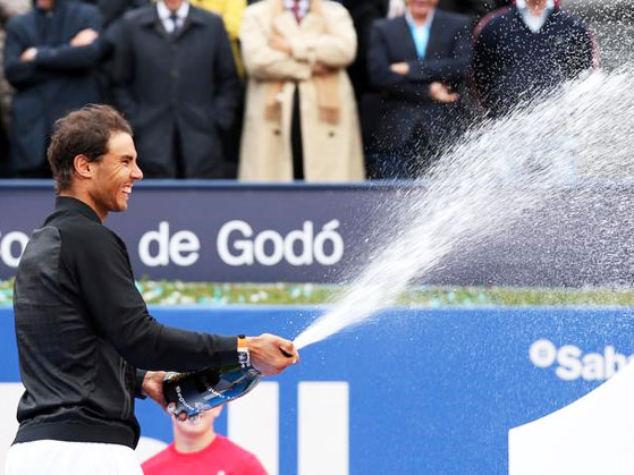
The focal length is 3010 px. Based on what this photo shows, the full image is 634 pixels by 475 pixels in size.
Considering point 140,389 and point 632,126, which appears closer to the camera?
point 140,389

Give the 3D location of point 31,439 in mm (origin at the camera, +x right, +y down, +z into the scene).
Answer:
(-869, 614, 9163)

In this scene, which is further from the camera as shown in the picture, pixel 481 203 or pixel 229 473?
pixel 481 203

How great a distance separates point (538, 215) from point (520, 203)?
0.12m

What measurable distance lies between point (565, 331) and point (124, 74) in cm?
690

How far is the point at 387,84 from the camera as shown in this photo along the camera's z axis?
18.5 m

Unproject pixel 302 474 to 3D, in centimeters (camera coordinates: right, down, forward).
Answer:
(-6, 100, 1267)

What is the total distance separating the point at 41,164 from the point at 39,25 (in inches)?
34.8

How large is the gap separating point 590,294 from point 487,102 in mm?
3175

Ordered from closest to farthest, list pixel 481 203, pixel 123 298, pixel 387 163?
pixel 123 298 → pixel 481 203 → pixel 387 163

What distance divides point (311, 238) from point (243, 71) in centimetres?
331

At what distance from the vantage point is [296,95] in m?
18.8

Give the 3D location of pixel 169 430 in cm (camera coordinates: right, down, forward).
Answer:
(-62, 81, 1271)

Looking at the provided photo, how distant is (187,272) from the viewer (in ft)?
53.8

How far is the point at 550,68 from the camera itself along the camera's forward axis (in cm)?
1704

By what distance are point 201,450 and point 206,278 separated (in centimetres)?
420

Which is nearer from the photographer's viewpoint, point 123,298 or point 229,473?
point 123,298

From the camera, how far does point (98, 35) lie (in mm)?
18886

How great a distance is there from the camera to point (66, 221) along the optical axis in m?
9.19

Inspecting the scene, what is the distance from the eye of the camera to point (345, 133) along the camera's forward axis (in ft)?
61.6

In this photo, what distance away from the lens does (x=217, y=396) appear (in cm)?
975

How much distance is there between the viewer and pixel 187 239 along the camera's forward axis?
16.5m

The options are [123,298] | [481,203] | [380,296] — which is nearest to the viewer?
[123,298]
